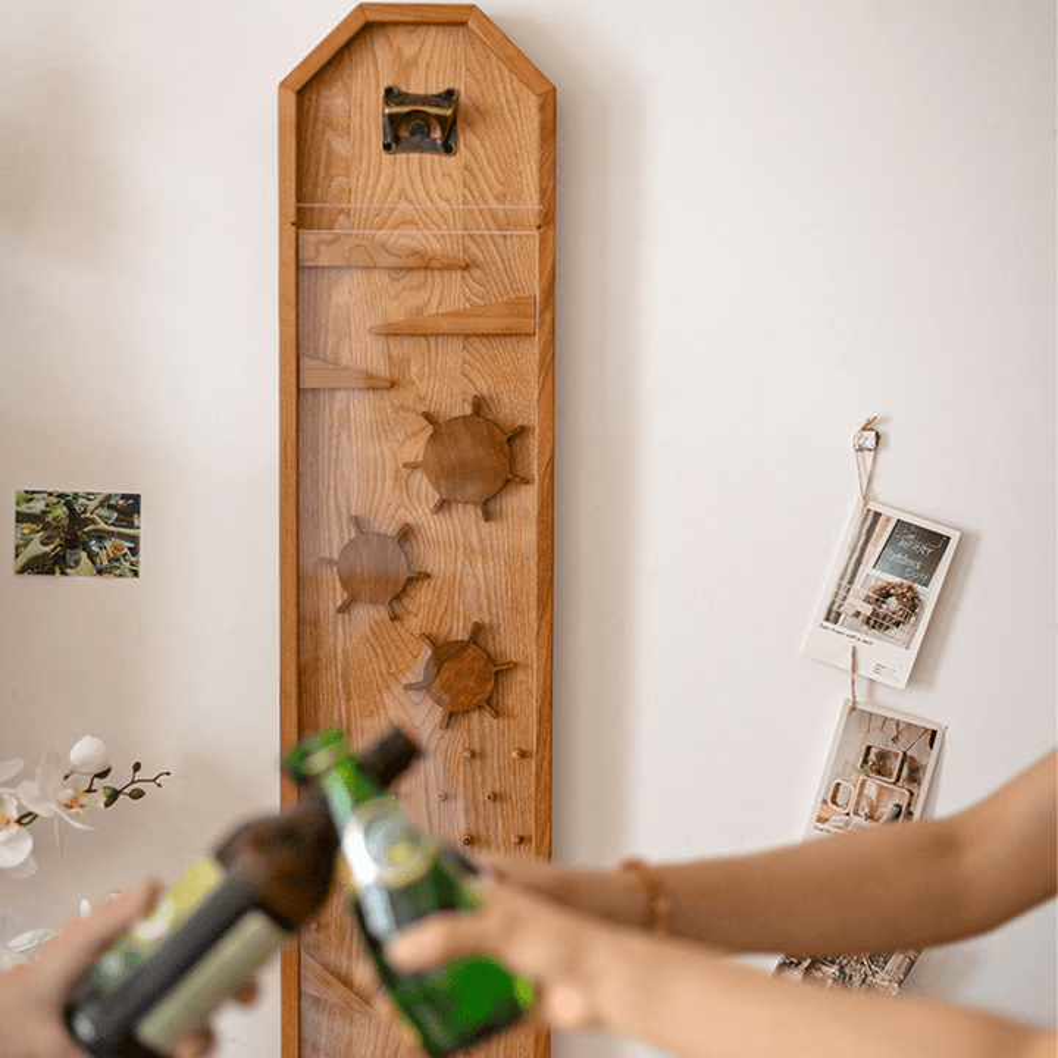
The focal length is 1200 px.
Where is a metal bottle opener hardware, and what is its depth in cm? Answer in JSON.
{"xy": [419, 122], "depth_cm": 113.3}
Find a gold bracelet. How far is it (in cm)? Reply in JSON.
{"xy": [651, 892], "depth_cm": 76.5}
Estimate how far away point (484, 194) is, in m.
1.136
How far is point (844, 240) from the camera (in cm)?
115.8
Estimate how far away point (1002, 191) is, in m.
1.155
